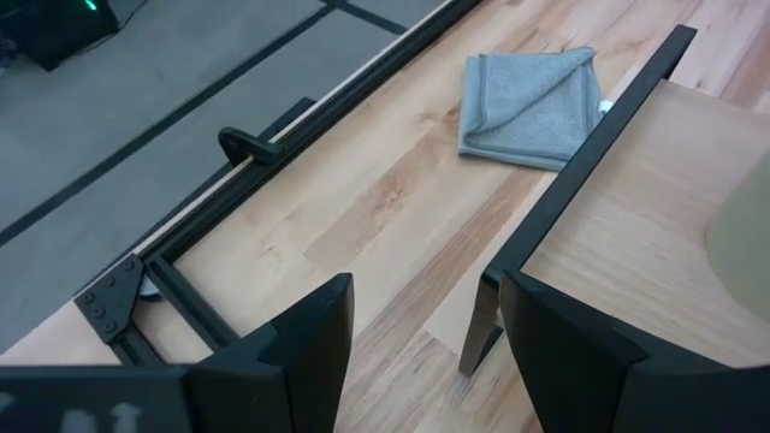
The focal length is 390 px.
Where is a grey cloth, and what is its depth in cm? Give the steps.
Location: (531, 116)
Edge pixels: (462, 103), (597, 110)
Apparent span = √((597 − 462)² + (110 − 103)²) = 135 px
Real span ≈ 14.6 cm
Distance = focal length × real span ÷ apparent span = 390 × 14.6 ÷ 135 = 42.2 cm
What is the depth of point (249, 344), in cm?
6.5
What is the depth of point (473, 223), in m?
0.375
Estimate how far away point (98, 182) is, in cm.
158.6
